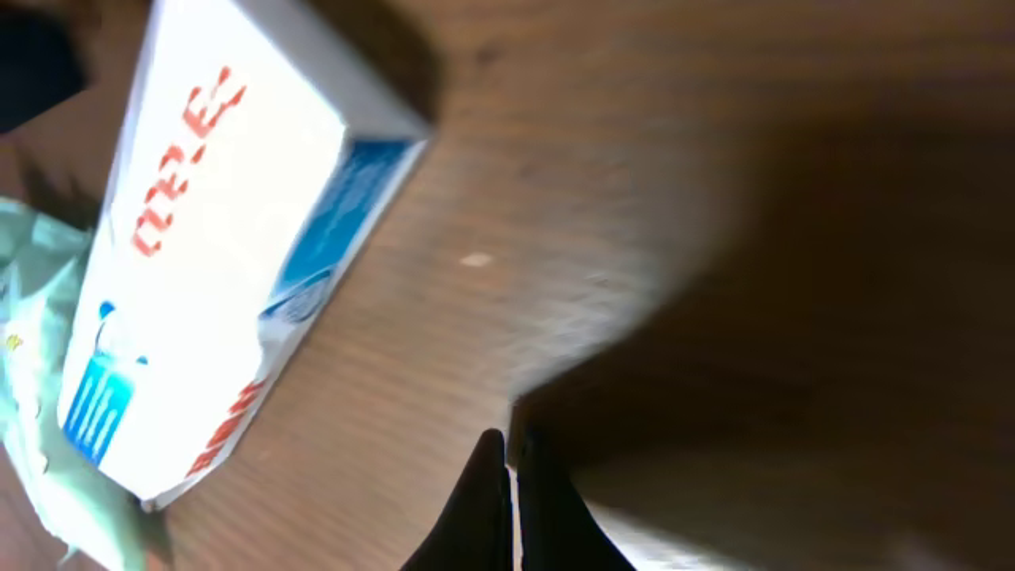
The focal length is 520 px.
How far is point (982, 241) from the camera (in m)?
0.061
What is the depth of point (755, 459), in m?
0.078
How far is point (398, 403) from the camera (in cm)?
11.4
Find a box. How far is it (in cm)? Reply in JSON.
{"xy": [222, 238], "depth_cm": 9.2}
